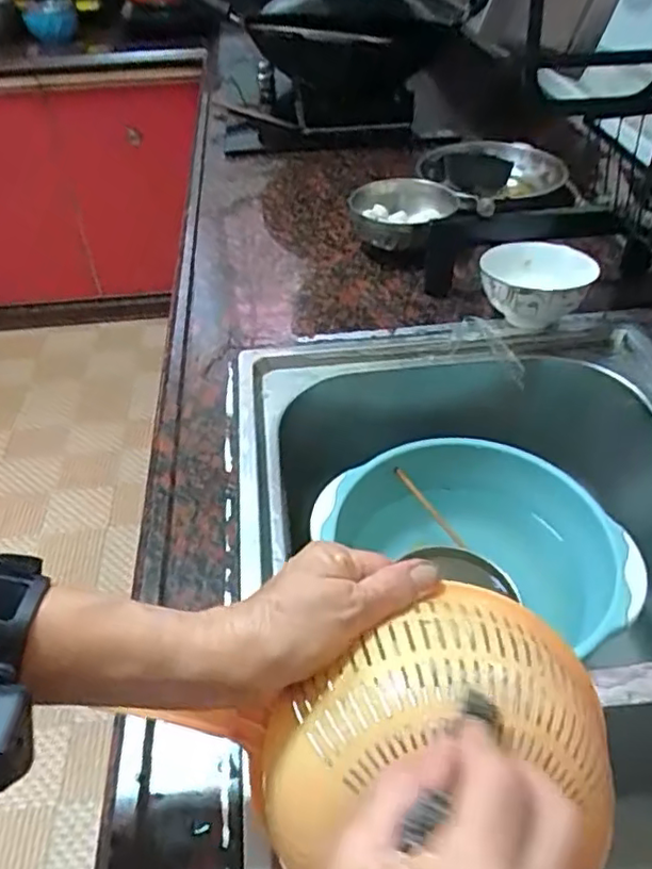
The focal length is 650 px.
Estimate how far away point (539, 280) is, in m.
0.699
